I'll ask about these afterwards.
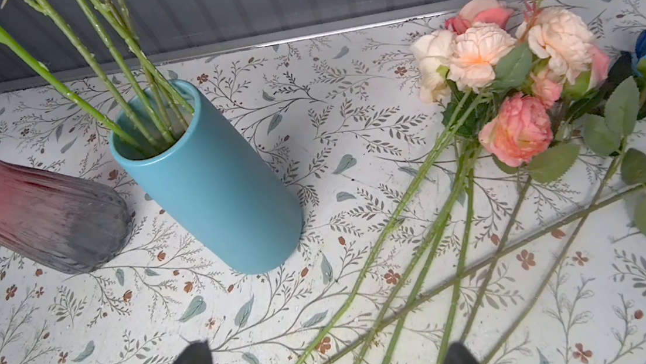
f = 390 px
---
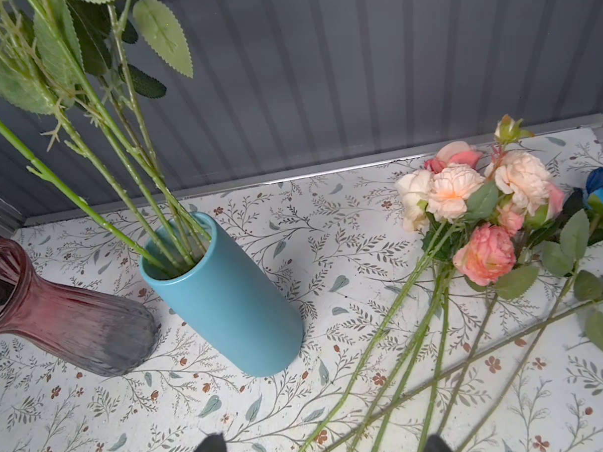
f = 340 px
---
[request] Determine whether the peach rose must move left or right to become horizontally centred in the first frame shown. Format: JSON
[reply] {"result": "left"}
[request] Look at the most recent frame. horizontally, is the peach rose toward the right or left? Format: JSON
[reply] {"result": "right"}
